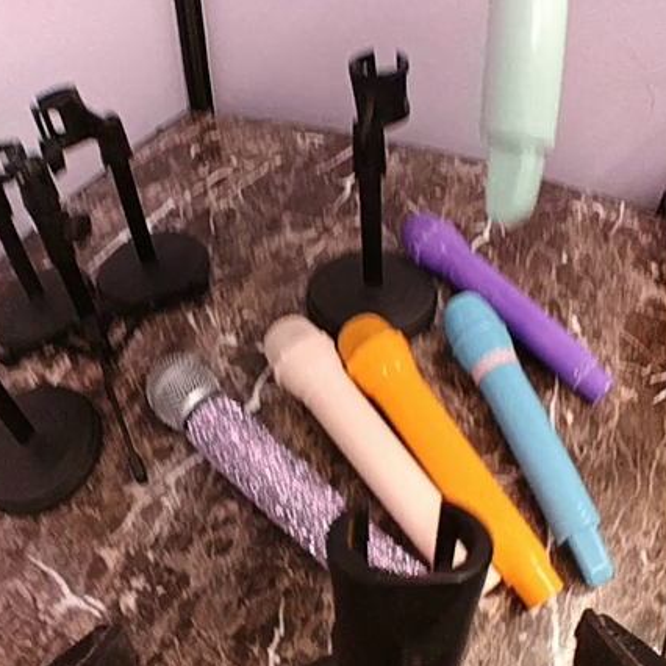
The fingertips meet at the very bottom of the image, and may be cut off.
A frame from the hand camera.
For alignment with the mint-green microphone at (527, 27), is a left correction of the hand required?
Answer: no
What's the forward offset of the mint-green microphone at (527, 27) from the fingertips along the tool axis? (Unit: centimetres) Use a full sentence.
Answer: Measured along the approach axis, the fingertips are short of the mint-green microphone at (527, 27) by 13.7 cm.
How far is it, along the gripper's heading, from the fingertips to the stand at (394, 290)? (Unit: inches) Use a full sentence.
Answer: In the pointing direction, the distance still to close between the jaws and the stand at (394, 290) is 14.6 in.
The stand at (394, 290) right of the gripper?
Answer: yes
